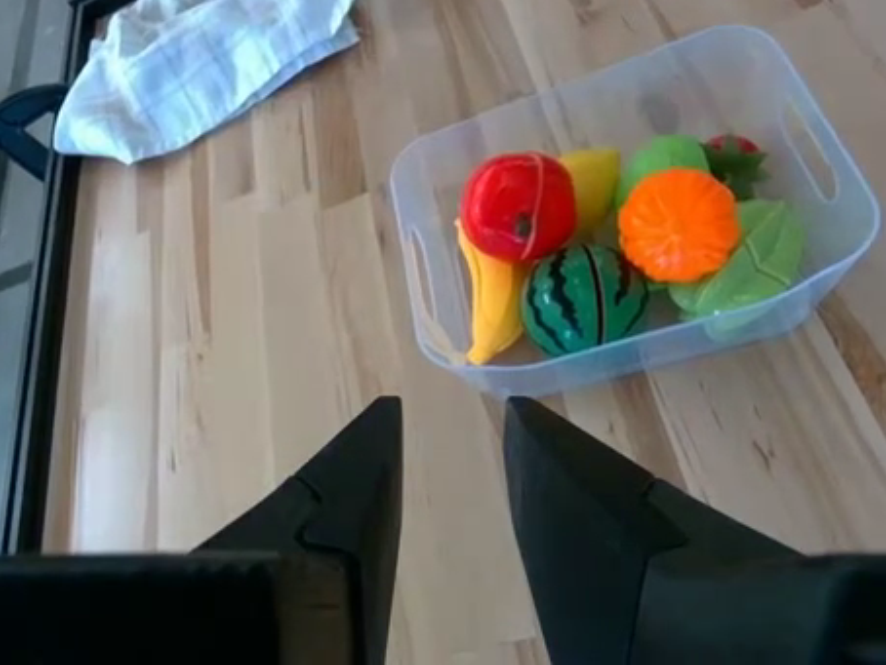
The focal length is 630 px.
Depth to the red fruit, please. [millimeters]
In this image, the depth of the red fruit is roughly 313 mm.
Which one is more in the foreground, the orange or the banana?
Checking the orange against the banana, the one with less depth is the orange.
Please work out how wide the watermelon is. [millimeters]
For the watermelon, the width is 59 mm.
